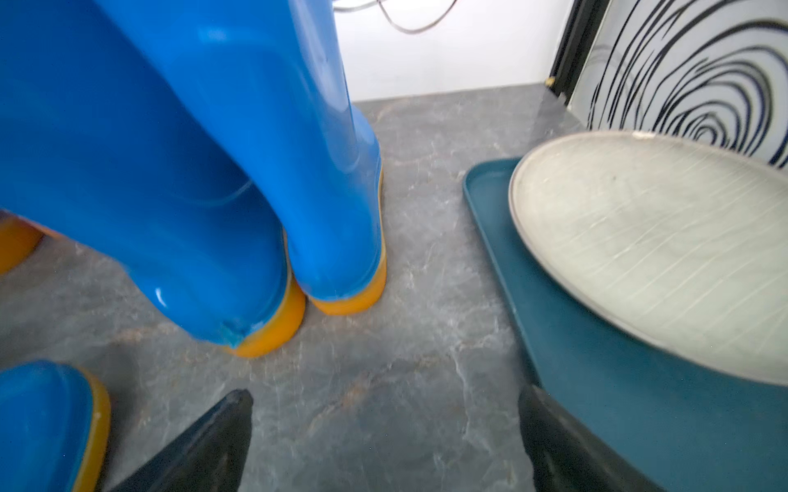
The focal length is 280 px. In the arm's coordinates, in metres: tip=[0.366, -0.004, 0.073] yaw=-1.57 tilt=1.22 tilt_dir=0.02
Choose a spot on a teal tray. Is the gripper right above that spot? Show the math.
Teal tray: pixel (696, 424)
Spot straight below the gripper: (392, 442)
Gap right in the image ≈ 0.148 m
Gap up in the image ≈ 0.006 m
Image right, in the arm's axes = (cos(yaw), sin(yaw)) = (cos(-1.57), sin(-1.57)) = (0.001, -1.000)
Image up, in the arm's axes = (-sin(yaw), cos(yaw)) = (1.000, 0.001)
Move = gap right × image right + gap up × image up = 0.148 × (0.001, -1.000) + 0.006 × (1.000, 0.001) = (0.006, -0.148) m
Target = tip + move = (0.366, -0.004) + (0.006, -0.148) = (0.372, -0.152) m
Length of the move = √(0.006² + (-0.148)²) = 0.148 m
Lined up (within 0.02 m)? 0.148 ≥ 0.02, so no
